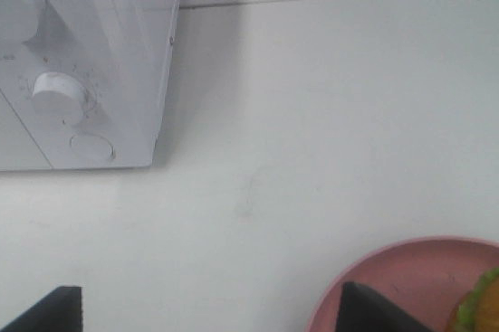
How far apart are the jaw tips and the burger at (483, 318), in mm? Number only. 197
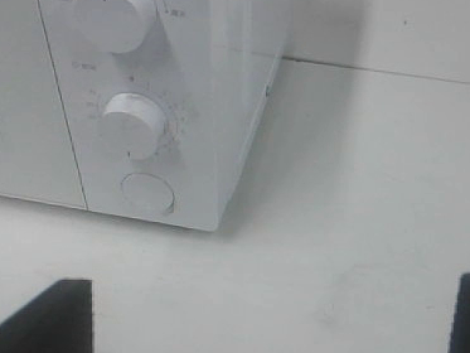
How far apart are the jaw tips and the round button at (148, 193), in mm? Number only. 301
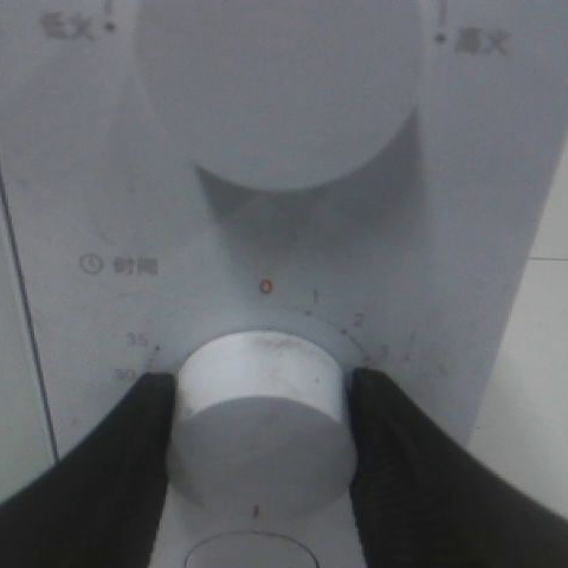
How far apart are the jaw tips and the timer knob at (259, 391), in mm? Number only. 19
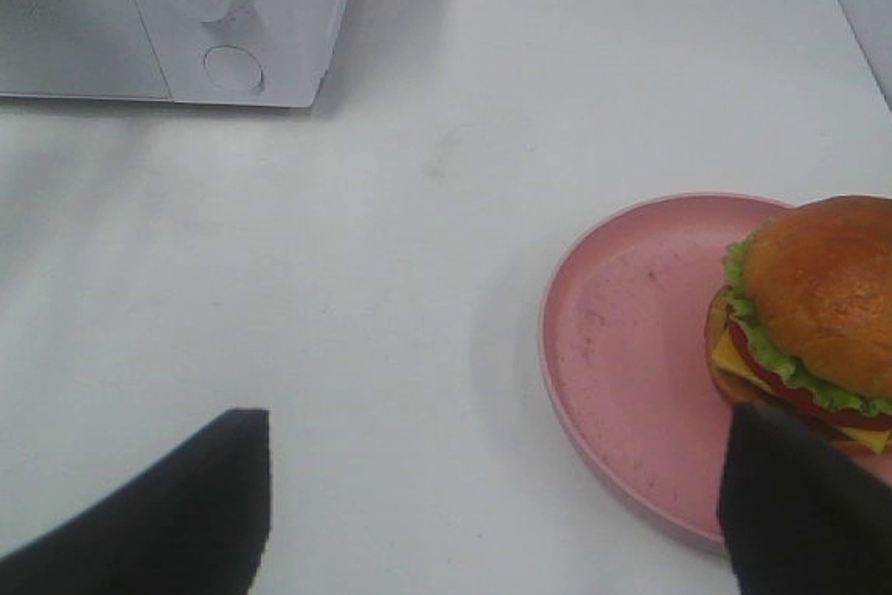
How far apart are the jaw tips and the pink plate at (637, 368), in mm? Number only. 286
